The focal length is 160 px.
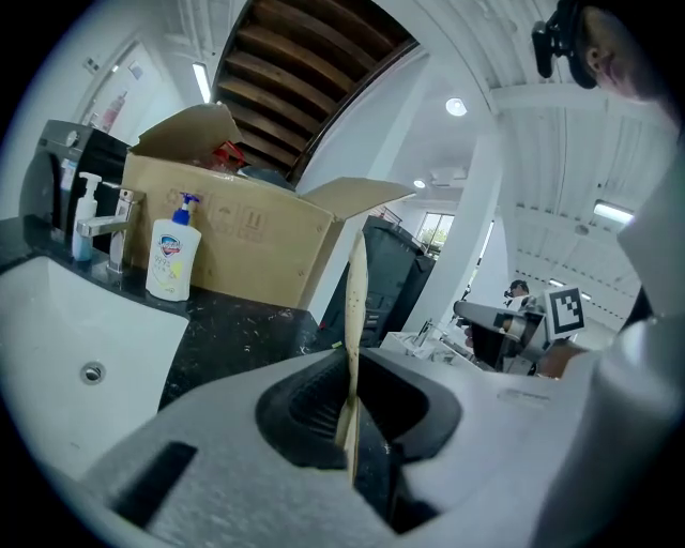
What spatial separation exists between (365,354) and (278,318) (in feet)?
1.08

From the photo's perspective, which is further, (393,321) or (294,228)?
(393,321)

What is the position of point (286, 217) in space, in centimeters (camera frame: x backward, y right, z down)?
(-32.2, -13.1, -11.5)

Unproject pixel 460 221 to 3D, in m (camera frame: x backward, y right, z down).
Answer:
(-1.083, 0.883, -0.397)

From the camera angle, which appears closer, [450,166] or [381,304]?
[381,304]

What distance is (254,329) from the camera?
0.937ft

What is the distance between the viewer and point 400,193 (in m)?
0.43

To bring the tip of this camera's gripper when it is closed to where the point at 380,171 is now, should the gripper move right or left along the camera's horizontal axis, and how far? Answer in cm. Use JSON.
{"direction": "right", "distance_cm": 14.4}

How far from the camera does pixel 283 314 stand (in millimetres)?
392

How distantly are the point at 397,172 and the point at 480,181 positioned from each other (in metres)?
4.96

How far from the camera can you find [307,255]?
38.3 centimetres

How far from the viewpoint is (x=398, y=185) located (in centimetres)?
48.1

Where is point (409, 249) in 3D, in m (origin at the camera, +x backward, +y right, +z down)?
(-1.071, 0.426, -0.151)

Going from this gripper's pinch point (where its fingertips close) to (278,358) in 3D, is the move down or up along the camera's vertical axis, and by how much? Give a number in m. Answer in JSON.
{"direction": "down", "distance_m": 0.097}

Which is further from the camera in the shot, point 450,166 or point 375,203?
point 450,166

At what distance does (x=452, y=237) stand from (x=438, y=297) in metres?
0.48

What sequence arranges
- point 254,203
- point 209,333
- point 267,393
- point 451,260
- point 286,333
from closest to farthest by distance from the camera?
point 267,393 < point 209,333 < point 254,203 < point 286,333 < point 451,260

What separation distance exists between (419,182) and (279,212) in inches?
257.02

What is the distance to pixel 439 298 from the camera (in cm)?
108.3

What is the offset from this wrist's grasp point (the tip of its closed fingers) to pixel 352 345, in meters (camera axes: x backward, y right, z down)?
(0.011, -0.005, -0.006)

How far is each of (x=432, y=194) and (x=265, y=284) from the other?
6.89 m

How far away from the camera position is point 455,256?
1065mm

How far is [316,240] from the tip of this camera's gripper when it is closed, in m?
0.30

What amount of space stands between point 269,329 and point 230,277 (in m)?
0.15

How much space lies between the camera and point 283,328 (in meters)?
0.34

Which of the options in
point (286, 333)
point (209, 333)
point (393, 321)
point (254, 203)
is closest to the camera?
point (209, 333)

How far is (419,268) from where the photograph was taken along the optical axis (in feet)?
4.51
